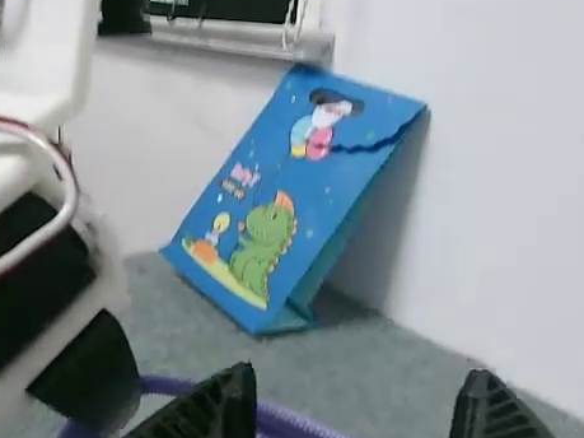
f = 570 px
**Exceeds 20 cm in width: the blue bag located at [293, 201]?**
yep

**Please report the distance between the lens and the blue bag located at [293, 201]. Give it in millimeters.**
541

